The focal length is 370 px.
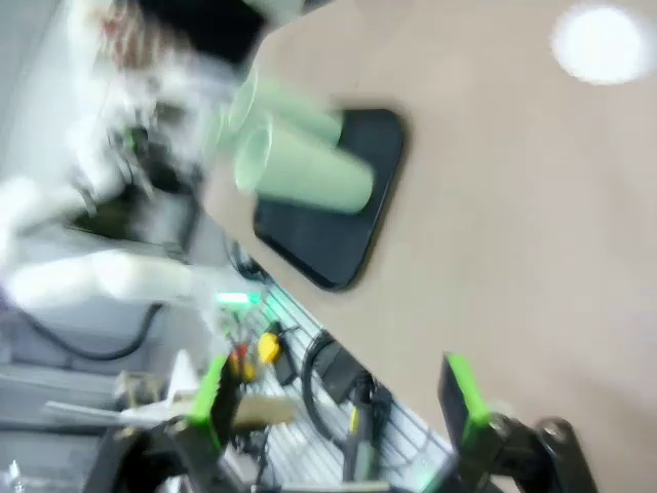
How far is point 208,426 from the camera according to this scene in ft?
0.318

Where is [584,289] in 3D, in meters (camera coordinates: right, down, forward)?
(0.208, 0.024, 0.255)

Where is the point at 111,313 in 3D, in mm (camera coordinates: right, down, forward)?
(-2602, 637, 3858)

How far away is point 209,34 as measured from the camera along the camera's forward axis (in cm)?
144.8

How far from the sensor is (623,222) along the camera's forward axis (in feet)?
0.763

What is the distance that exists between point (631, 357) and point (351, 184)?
0.355m

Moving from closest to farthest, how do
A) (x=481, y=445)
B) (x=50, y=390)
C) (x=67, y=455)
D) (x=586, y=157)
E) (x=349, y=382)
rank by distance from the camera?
(x=481, y=445) < (x=586, y=157) < (x=349, y=382) < (x=67, y=455) < (x=50, y=390)

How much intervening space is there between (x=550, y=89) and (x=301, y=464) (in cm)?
77.3

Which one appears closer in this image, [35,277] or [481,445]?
[481,445]

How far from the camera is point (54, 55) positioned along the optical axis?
8.880 ft

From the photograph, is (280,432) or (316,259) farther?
(280,432)

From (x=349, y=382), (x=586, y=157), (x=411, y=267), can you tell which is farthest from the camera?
(x=349, y=382)

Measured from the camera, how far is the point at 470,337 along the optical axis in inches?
13.12

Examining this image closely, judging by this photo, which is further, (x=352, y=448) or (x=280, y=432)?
(x=280, y=432)

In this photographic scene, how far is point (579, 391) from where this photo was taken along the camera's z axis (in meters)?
0.241

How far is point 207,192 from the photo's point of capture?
1.021 m

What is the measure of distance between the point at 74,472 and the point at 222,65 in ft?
10.560

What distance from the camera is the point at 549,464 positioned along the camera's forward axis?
0.246ft

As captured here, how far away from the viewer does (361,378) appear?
0.600 m

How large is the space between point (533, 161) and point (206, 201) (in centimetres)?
88.8

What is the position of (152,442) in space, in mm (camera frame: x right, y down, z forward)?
(-51, 52, 90)

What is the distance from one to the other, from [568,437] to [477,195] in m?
0.306

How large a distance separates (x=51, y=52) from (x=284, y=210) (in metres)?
4.095
